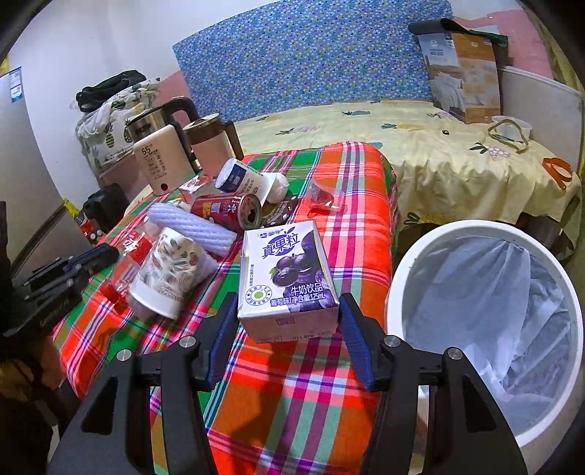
white trash bin position in the image: (399, 278)
the purple grape milk carton z distance from camera: 121 millimetres
